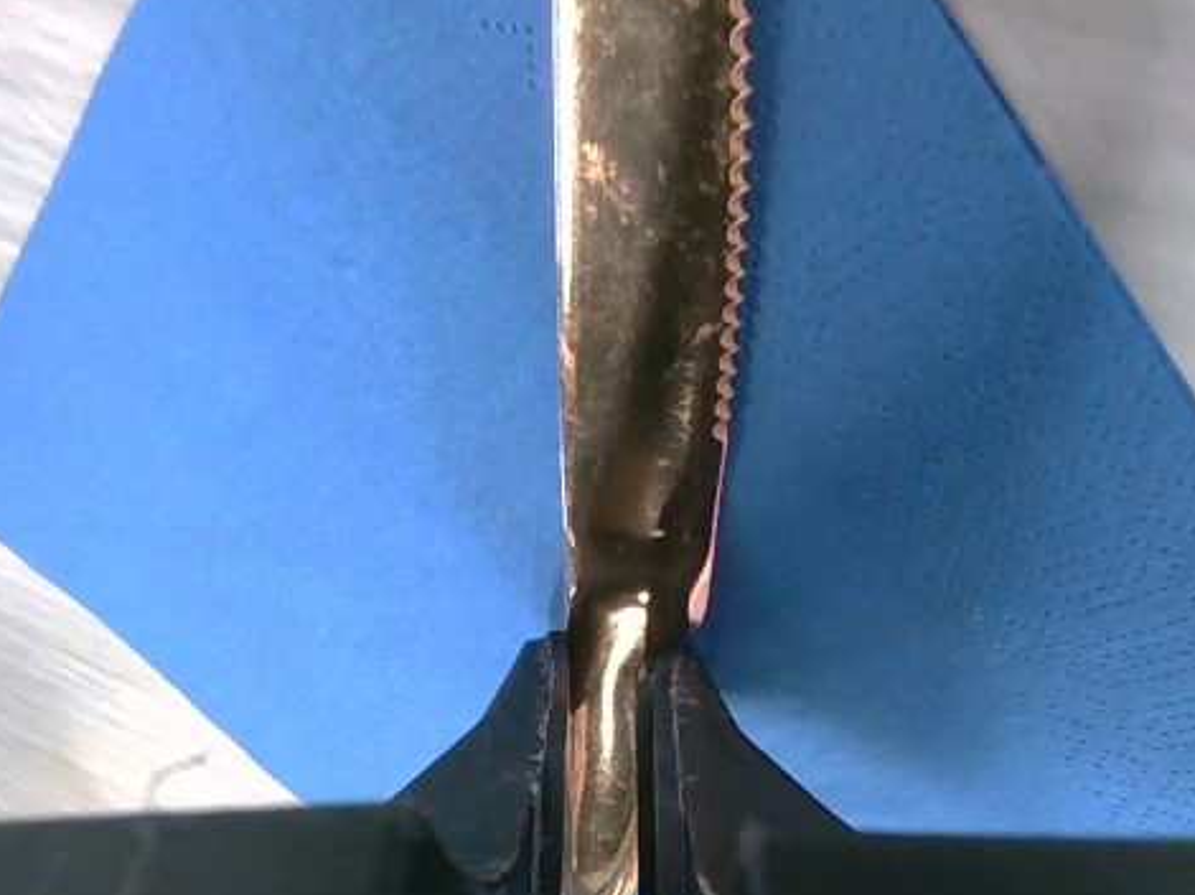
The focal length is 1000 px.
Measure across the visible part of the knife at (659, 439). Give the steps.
Physical size ~ 1.9 cm
Opposite edges: (563, 439), (723, 439)
Apparent size = 723 - 563 = 160 px
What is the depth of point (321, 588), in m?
0.173
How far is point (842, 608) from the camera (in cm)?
13.0
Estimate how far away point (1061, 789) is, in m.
0.136
